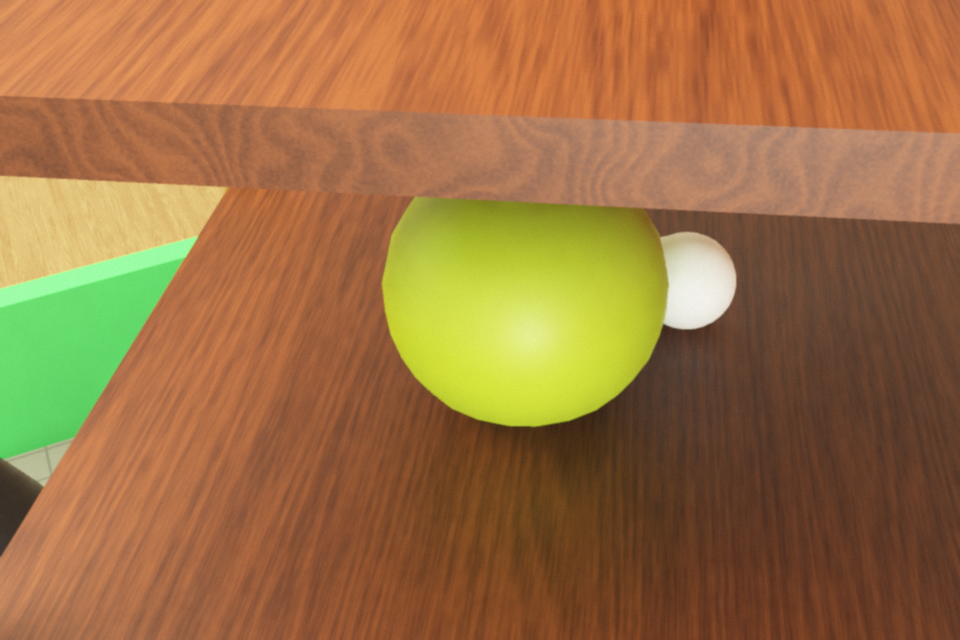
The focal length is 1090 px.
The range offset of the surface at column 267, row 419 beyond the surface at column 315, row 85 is 16 cm.
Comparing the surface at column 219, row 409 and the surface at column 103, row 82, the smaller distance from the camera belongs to the surface at column 103, row 82.
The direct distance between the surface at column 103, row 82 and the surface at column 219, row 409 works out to 17 cm.
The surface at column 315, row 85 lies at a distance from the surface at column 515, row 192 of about 3 cm.
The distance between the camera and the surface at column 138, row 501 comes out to 28 cm.
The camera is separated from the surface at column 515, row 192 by 15 cm.
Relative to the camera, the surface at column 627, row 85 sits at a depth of 14 cm.
